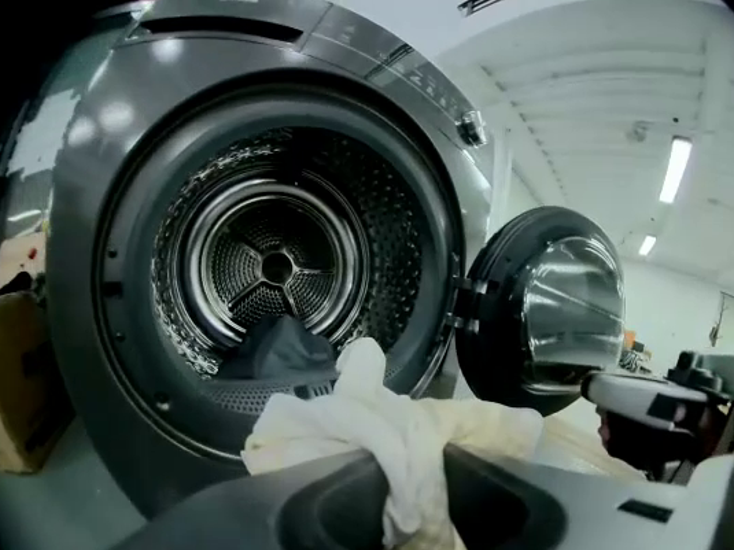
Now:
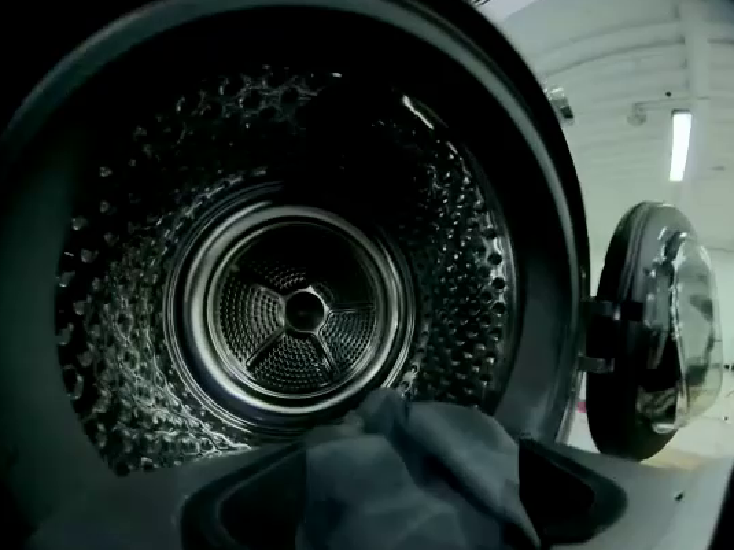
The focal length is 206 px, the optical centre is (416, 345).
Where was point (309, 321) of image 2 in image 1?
[279, 276]
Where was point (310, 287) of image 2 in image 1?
[284, 249]
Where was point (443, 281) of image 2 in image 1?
[389, 256]
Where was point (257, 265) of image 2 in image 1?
[244, 228]
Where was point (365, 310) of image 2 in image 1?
[326, 272]
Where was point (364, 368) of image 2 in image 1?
[320, 319]
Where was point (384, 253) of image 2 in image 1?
[347, 227]
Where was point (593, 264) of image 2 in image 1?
[468, 251]
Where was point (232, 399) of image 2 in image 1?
[215, 331]
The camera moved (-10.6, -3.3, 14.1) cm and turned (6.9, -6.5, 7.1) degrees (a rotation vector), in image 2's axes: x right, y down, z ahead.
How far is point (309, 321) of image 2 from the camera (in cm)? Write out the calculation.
Same point in image 1: (279, 276)
Lens distortion: too large to triangulate
Depth ≈ 44.9 cm
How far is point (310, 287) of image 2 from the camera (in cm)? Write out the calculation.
Same point in image 1: (284, 249)
Lens distortion: too large to triangulate
Depth ≈ 43.9 cm
